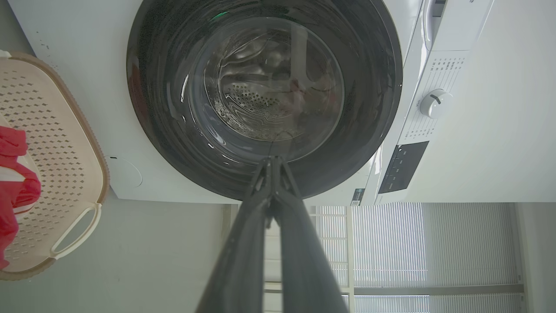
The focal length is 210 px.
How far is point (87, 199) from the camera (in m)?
0.42
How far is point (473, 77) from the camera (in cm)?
41.0
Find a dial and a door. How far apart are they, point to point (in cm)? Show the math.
Dial: at (434, 103), depth ≈ 41.9 cm
Door: at (173, 143), depth ≈ 45.3 cm
Difference in the image plane ≈ 54.3 cm
Depth difference = 45.3 − 41.9 = 3.4 cm
Distance = √(difference in the image plane² + depth difference²) = √(54.3² + 3.4²) = 54.4 cm
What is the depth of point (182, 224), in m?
1.08
